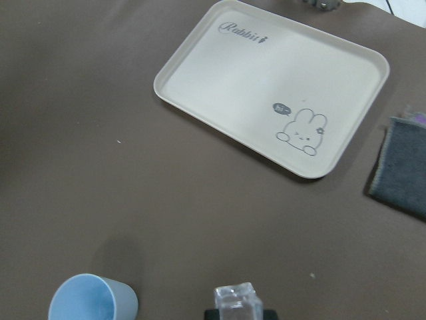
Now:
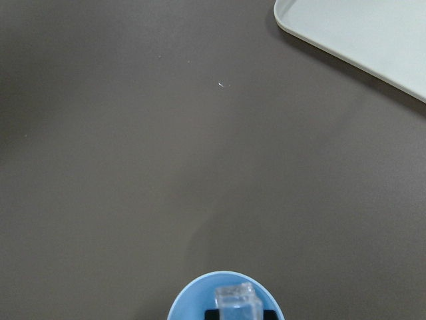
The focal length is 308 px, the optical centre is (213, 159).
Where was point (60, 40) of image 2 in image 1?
[11, 114]
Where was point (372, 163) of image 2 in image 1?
[212, 190]
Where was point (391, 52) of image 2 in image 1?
[231, 110]
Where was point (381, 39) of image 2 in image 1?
[225, 101]
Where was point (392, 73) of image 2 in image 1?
[230, 125]
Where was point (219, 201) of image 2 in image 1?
[112, 224]
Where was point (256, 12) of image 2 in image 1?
[146, 85]
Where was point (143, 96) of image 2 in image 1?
[66, 152]
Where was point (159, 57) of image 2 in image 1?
[78, 122]
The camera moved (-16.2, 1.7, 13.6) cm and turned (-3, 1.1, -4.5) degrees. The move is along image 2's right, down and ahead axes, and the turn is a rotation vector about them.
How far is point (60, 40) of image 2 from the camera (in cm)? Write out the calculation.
In image 1: (11, 114)
Lens distortion: small
With the camera's turn undone = (11, 114) rotated by (3, -1.1, 4.5) degrees = (5, 80)
Parallax in x = 5 - 60 = -55 px
Pixels from centre = 5 - 213 = -208 px
Depth = (focal length * move right - pixels from centre * move ahead) / parallax = (308 * (-16.2) - (-208) * 13.6) / (-55) = (-4989.6 - (-2828.8)) / (-55) = -2160.8 / (-55) = 39.3 cm
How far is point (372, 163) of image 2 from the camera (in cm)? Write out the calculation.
In image 1: (212, 190)
Lens distortion: small
With the camera's turn undone = (212, 190) rotated by (3, -1.1, 4.5) degrees = (204, 173)
Parallax in x = 204 - 372 = -168 px
Pixels from centre = 204 - 213 = -9 px
Depth = (focal length * move right - pixels from centre * move ahead) / parallax = (308 * (-16.2) - (-9) * 13.6) / (-168) = (-4989.6 - (-122.4)) / (-168) = -4867.2 / (-168) = 29.0 cm
